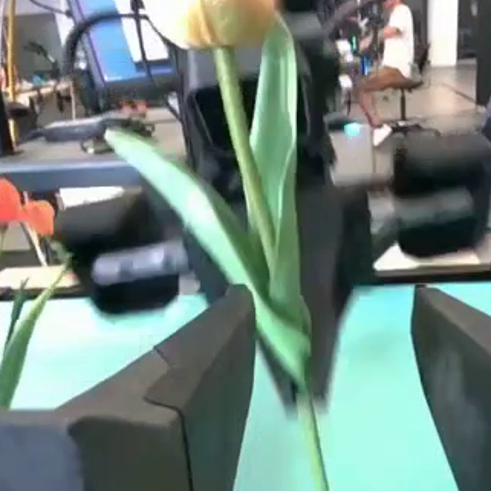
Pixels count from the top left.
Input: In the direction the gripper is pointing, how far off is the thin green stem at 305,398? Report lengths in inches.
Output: Roughly 1 inch ahead of the tips.
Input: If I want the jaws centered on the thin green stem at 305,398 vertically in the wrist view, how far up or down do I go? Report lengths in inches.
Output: The thin green stem at 305,398 is 2 inches down.
